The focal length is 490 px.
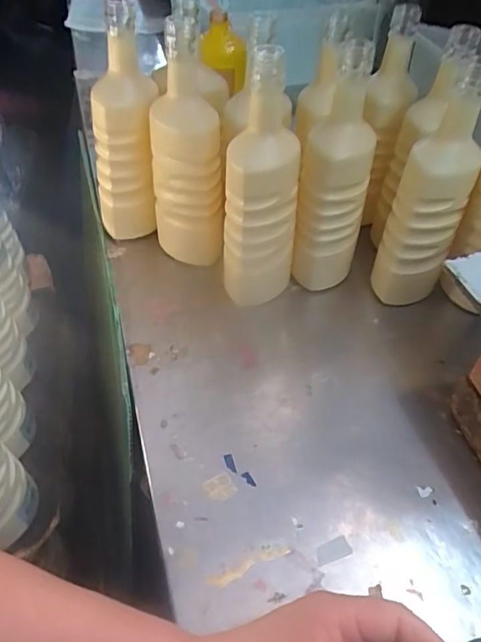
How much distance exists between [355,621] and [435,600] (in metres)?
0.138

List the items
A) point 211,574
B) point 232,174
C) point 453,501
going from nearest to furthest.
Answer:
point 211,574, point 453,501, point 232,174

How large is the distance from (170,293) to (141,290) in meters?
0.034

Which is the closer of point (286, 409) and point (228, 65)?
point (286, 409)

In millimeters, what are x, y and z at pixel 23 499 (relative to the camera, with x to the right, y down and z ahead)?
(-271, 224, 618)

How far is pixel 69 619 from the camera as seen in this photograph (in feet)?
0.894

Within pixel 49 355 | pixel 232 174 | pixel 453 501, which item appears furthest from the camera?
pixel 49 355

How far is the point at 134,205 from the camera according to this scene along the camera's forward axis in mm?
591

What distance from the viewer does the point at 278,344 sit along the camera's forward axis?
532mm

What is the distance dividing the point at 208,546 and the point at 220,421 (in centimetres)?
11.6

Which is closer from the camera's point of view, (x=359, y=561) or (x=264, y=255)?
(x=359, y=561)

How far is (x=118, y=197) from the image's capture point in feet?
1.902

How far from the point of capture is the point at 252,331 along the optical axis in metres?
0.543

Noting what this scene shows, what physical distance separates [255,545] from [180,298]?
289mm

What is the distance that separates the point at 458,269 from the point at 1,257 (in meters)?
0.629

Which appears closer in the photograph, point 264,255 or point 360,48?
point 360,48

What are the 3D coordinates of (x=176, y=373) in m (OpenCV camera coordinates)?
(-0.064, 0.054, 0.496)

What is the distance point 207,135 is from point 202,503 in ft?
1.147

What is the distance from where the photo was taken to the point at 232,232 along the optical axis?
1.635 feet

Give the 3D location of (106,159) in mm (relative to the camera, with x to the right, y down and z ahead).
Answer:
(-145, -175, 542)

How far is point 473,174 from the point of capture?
0.467m

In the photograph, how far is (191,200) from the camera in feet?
1.770

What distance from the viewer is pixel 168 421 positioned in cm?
45.3
